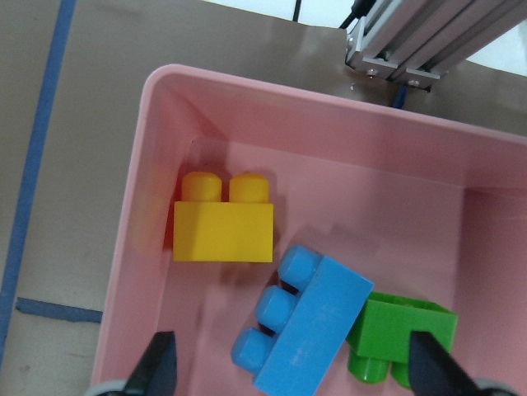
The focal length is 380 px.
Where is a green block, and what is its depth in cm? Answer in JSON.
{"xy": [380, 334], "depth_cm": 24.6}
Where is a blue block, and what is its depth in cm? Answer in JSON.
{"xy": [311, 321], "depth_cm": 24.3}
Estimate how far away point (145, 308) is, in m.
0.23
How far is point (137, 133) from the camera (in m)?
0.17
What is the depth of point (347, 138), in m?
0.23
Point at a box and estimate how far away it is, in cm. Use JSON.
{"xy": [412, 198], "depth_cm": 28.8}
